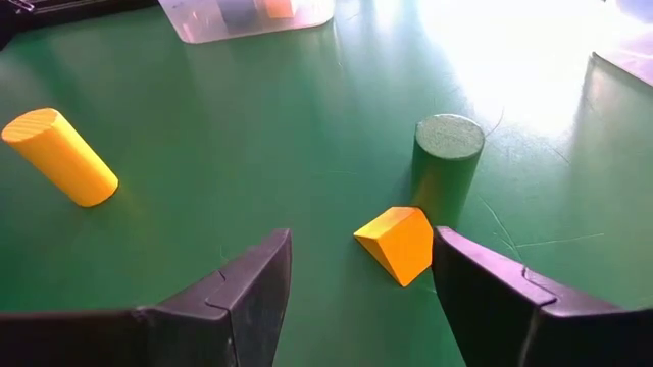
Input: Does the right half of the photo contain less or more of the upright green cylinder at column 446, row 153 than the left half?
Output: More.
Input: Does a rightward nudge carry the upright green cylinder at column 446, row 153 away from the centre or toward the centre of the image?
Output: Away from the centre.
